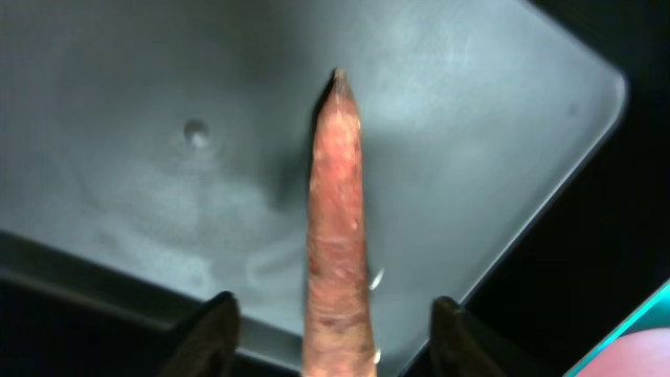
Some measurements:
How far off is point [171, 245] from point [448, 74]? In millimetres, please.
119 millimetres.
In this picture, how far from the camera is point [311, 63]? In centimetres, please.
10.6 centimetres.
